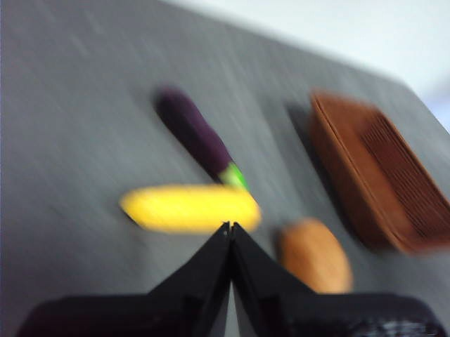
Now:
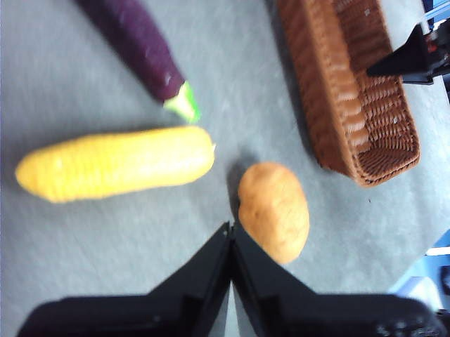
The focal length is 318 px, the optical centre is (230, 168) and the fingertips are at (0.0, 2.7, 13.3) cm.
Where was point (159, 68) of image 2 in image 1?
[214, 152]
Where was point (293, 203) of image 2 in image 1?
[330, 248]
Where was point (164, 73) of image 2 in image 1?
[217, 155]
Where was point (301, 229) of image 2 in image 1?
[341, 272]
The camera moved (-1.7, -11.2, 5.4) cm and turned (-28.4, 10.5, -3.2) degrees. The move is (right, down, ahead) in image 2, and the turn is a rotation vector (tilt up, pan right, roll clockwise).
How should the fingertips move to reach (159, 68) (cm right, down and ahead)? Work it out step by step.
Same point in image 1: (214, 152)
Lens distortion: small
Without the rotation = (214, 152) rotated by (28.4, -10.5, 3.2) degrees = (151, -32)
Parallax in y = -32 - 68 = -100 px
Pixels from centre = -32 - 168 = -200 px
Depth = (focal length * move down - pixels from centre * move ahead) / parallax = (318 * (-11.2) - (-200) * 5.4) / (-100) = (-3561.6 - (-1080)) / (-100) = -2481.6 / (-100) = 24.8 cm
Right of the camera = (x - centre x) * depth / focal length = (159 - 230) * 24.8 / 318 = -5.5 cm
Down from the camera = (y - centre y) * depth / focal length = (68 - 168) * 24.8 / 318 = -7.8 cm
From the fingertips = (right, down, depth) - fingertips = (-5.5, -7.8, 24.8) - (0.0, 2.7, 13.3) = (-5.5, -10.5, 11.5) cm
Between the fingers? no
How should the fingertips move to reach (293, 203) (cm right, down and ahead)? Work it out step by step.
Same point in image 1: (330, 248)
Lens distortion: small
Without the rotation = (330, 248) rotated by (28.4, -10.5, 3.2) degrees = (268, 90)
Parallax in y = 90 - 203 = -113 px
Pixels from centre = 90 - 168 = -78 px
Depth = (focal length * move down - pixels from centre * move ahead) / parallax = (318 * (-11.2) - (-78) * 5.4) / (-113) = (-3561.6 - (-421.2)) / (-113) = -3140.4 / (-113) = 27.8 cm
Right of the camera = (x - centre x) * depth / focal length = (293 - 230) * 27.8 / 318 = 5.5 cm
Down from the camera = (y - centre y) * depth / focal length = (203 - 168) * 27.8 / 318 = 3.1 cm
From the fingertips = (right, down, depth) - fingertips = (5.5, 3.1, 27.8) - (0.0, 2.7, 13.3) = (5.5, 0.4, 14.5) cm
Between the fingers? no
